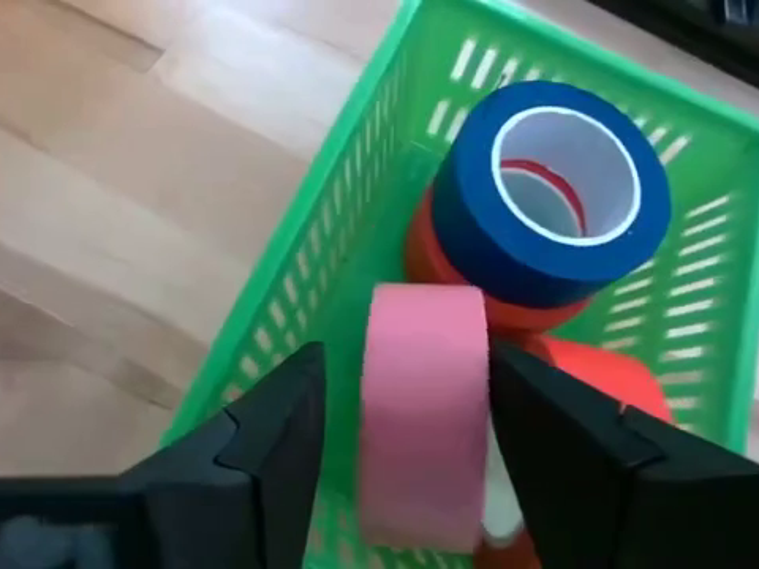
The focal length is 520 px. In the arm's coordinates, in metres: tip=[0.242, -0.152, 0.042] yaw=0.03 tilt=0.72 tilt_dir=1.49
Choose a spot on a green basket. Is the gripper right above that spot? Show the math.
Green basket: pixel (339, 271)
Going straight down, the gripper lands at: (419, 369)
Error right in the image ≈ -0.016 m
Error up in the image ≈ 0.040 m
Image right, in the arm's axes = (cos(yaw), sin(yaw)) = (cos(0.03), sin(0.03)) = (1.000, 0.030)
Image up, in the arm's axes = (-sin(yaw), cos(yaw)) = (-0.030, 1.000)
Move = error right * image right + error up * image up = -0.016 * (1.000, 0.030) + 0.040 * (-0.030, 1.000) = (-0.017, 0.040) m
Target = tip + move = (0.242, -0.152) + (-0.017, 0.040) = (0.225, -0.112) m
Length of the move = sqrt((-0.017)^2 + 0.040^2) = 0.043 m
Lined up (within 0.02 m)? 0.043 >= 0.02, so no
